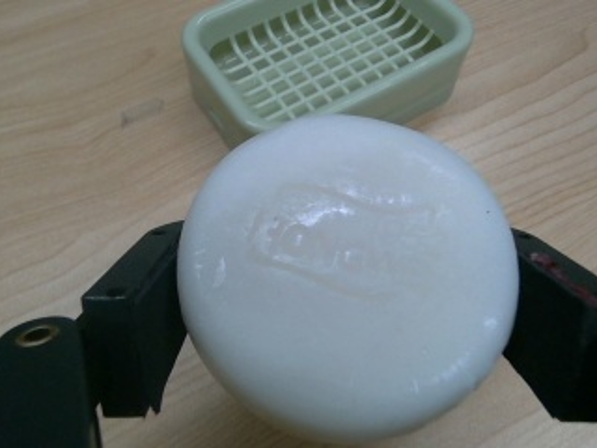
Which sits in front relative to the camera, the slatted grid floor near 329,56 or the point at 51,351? the point at 51,351
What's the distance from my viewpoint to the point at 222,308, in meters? 0.069 meters
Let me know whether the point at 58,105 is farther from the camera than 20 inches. no
